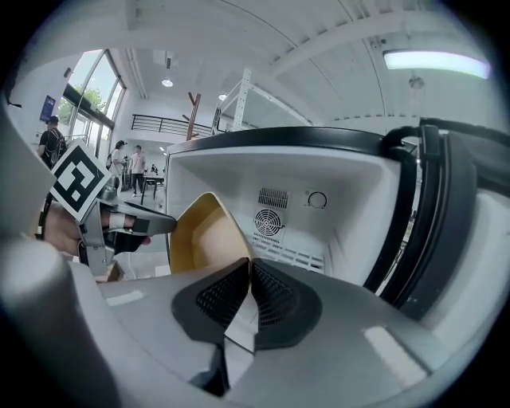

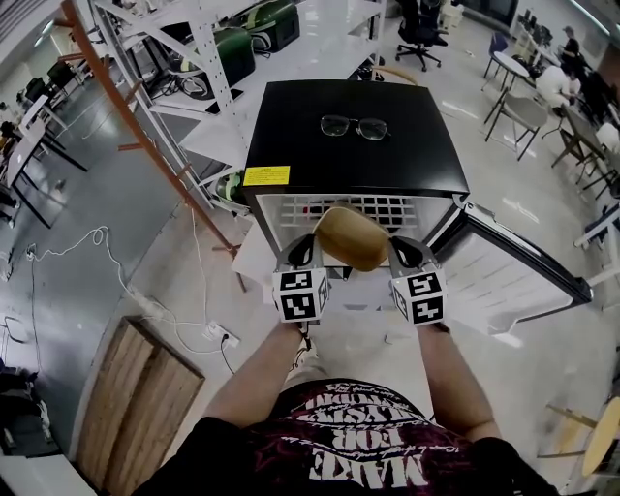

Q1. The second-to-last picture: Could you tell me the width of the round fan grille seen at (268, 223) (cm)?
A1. 8.2 cm

